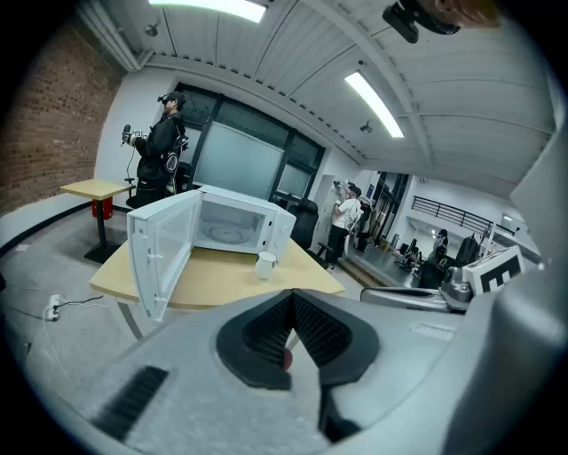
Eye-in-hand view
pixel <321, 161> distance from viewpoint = 2966 mm
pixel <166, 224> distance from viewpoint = 223 mm
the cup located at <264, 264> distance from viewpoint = 497 mm
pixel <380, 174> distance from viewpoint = 3673 mm
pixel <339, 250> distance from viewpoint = 2434 mm
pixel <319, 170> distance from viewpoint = 2983 mm
